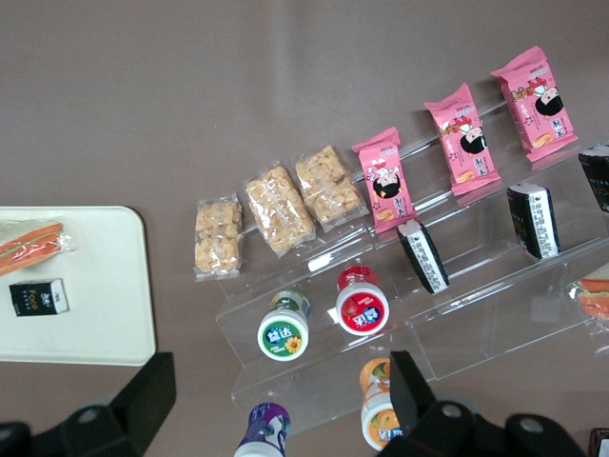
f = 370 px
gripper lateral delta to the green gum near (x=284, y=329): left: 2 cm
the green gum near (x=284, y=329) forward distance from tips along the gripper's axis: 23 cm
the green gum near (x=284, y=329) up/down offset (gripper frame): down: 9 cm
